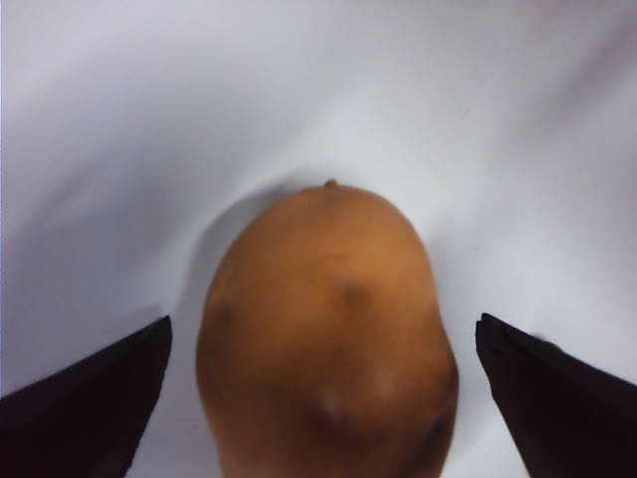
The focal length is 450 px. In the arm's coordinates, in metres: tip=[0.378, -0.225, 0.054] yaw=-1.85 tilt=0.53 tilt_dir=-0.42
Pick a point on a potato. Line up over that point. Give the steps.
Potato: at (328, 339)
Where the gripper would land: (325, 331)
Gap right in the image ≈ -0.002 m
Gap up in the image ≈ -0.001 m
Image right, in the arm's axes = (cos(yaw), sin(yaw)) = (cos(-1.85), sin(-1.85)) = (-0.276, -0.961)
Image up, in the arm's axes = (-sin(yaw), cos(yaw)) = (0.961, -0.276)
Move = gap right × image right + gap up × image up = -0.002 × (-0.276, -0.961) + (-0.001) × (0.961, -0.276) = (0.000, 0.002) m
Goal = tip + move = (0.378, -0.225) + (0.000, 0.002) = (0.378, -0.223) m
Distance to move = √(0.000² + 0.002²) = 0.002 m
Lined up to begin with (within 0.02 m)? 0.002 < 0.02, so yes
